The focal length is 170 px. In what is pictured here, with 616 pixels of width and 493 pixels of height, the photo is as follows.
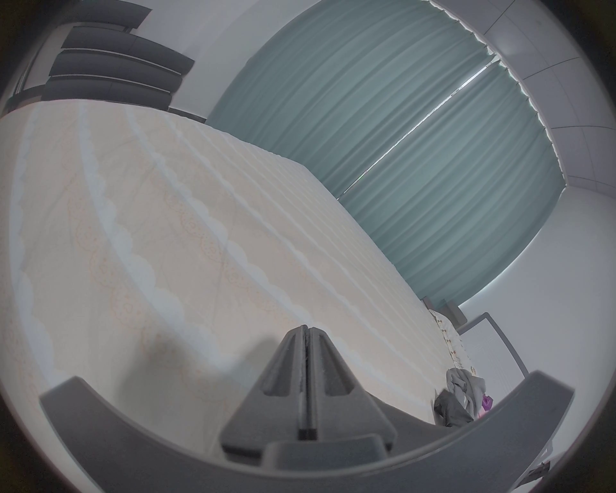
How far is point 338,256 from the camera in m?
0.344

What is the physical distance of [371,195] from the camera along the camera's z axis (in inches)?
50.66

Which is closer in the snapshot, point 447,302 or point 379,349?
point 379,349

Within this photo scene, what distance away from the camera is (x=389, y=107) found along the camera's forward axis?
1.022m

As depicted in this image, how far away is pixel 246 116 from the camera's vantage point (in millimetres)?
1372

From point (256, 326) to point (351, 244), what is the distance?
423mm

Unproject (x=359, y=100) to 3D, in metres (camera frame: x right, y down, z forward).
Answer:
(0.432, -1.214, 1.076)

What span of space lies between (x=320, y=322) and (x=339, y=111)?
62.41 inches

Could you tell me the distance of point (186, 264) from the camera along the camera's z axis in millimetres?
104

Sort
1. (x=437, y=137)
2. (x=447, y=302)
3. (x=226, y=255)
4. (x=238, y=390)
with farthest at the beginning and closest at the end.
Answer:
(x=447, y=302) → (x=437, y=137) → (x=226, y=255) → (x=238, y=390)

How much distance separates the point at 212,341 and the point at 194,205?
12.6 cm

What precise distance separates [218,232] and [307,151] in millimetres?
1440

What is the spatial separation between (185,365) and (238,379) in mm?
33

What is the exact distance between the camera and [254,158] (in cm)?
38.8

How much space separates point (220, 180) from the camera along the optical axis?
8.02 inches

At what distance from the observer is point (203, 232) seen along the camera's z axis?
13.4cm

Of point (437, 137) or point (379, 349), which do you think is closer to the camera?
point (379, 349)

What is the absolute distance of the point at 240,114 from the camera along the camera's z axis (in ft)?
4.510

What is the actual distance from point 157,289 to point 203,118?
229.1 centimetres

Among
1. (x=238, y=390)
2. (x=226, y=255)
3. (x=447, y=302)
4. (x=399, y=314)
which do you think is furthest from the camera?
(x=447, y=302)

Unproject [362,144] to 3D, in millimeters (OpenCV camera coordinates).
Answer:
(446, -828, 1192)

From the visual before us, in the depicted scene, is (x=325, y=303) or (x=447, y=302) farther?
(x=447, y=302)

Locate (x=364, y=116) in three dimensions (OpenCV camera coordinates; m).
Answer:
(0.465, -1.064, 1.113)
